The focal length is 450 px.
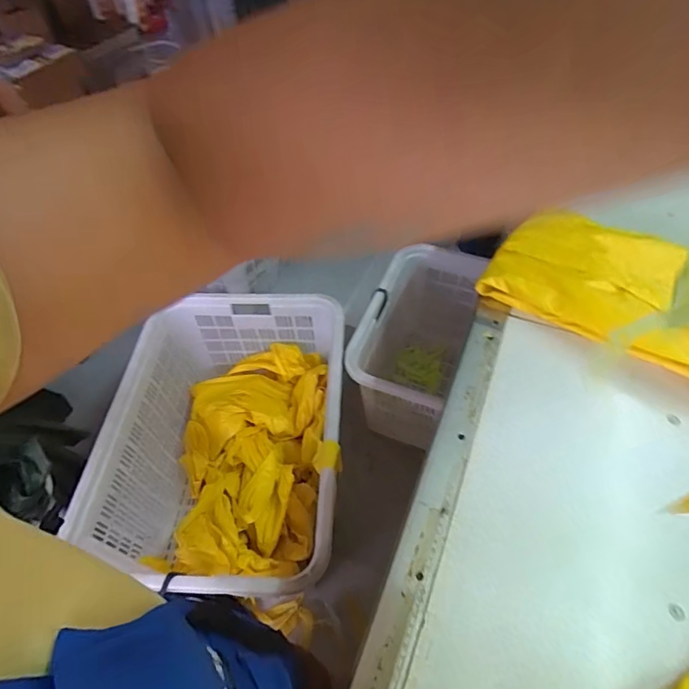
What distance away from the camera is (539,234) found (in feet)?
2.538

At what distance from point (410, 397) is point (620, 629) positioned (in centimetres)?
74.2

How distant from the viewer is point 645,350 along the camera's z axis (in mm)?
662

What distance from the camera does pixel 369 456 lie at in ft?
4.891

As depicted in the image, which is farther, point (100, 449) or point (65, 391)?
point (65, 391)

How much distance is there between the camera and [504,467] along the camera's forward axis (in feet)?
1.891

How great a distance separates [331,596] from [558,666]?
91.3 centimetres

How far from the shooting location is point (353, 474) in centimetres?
147.6

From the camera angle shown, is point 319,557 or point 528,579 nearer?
point 528,579

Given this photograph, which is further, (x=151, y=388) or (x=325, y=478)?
(x=151, y=388)

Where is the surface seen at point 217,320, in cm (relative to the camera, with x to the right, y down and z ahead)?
(-40.8, -7.7, 144.6)

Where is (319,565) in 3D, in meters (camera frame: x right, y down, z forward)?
(-0.051, 0.452, 0.920)

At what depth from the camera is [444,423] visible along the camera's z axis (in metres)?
0.625

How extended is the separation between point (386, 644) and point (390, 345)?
140.7 centimetres

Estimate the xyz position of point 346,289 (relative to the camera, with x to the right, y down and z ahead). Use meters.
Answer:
(0.008, -0.231, 1.882)

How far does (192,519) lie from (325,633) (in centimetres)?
46.3

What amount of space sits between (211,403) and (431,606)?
1.056m

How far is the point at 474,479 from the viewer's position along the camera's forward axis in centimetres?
56.4

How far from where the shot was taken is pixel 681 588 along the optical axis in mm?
487

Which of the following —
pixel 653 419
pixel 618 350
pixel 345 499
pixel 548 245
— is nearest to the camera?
pixel 653 419

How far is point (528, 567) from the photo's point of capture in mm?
504

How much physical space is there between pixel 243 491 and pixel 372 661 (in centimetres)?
78.7

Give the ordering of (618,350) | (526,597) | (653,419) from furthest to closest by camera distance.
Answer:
(618,350)
(653,419)
(526,597)
